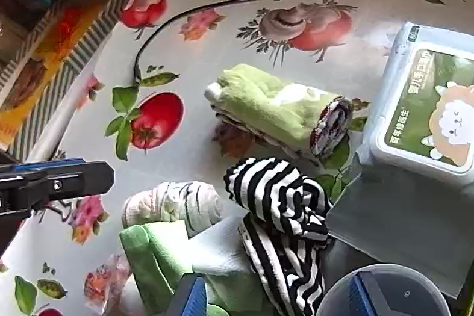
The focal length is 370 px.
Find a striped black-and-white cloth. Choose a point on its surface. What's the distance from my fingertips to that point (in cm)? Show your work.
Where the fingertips would meet: at (277, 288), depth ≈ 12.9 cm
Striped black-and-white cloth: at (283, 229), depth ≈ 21.0 cm
Forward = object depth - fingertip depth = 21.0 - 12.9 = 8.1 cm
Right of the fingertips ≈ 0.4 cm
Down from the fingertips ≈ -1.2 cm
Total distance = √(forward² + right² + down²) = √(8.1² + 0.4² + (-1.2)²) = 8.2 cm
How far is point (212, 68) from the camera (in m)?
0.37
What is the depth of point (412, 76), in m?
0.21
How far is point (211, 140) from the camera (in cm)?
32.8
